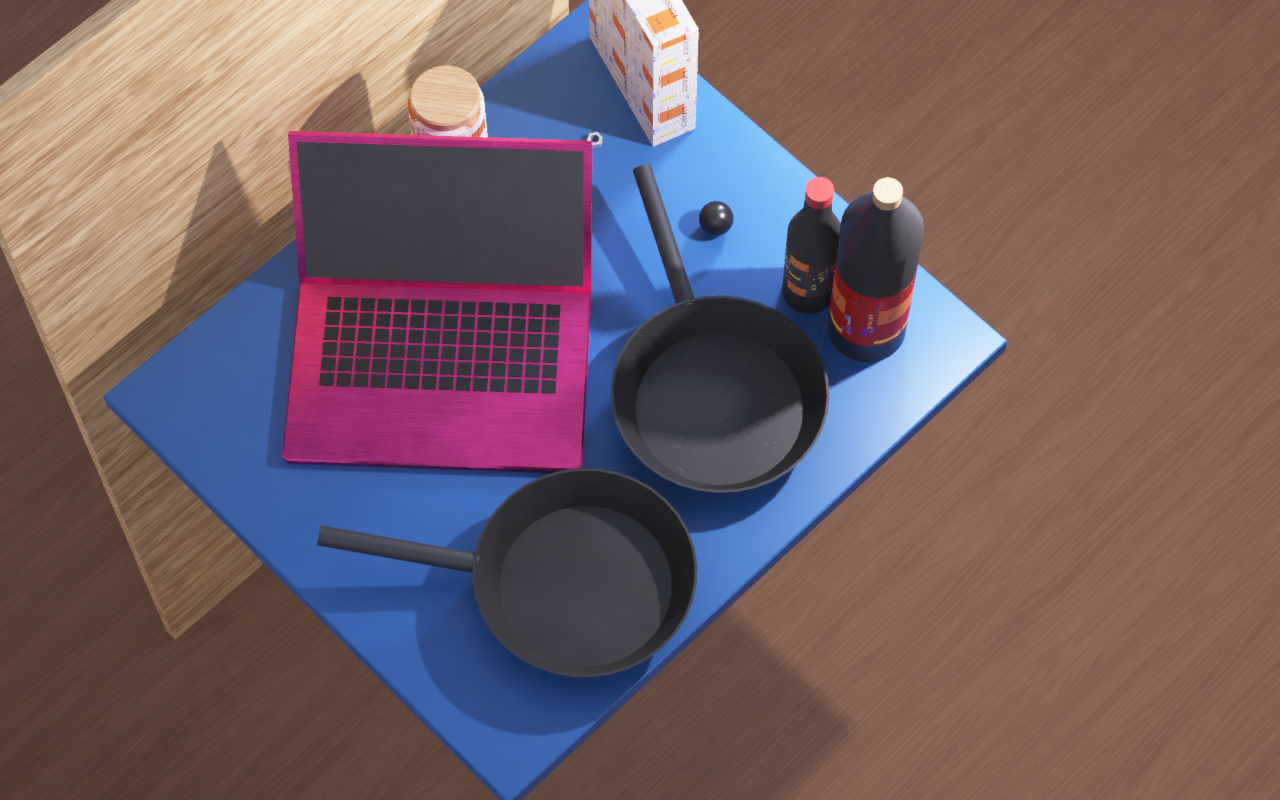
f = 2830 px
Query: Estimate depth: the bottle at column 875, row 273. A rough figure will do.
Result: 3.0m
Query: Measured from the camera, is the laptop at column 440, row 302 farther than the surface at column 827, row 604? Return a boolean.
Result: false
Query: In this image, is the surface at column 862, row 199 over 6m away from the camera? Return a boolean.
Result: false
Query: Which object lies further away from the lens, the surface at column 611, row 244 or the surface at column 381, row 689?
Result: the surface at column 381, row 689
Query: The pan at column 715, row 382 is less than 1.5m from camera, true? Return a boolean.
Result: false
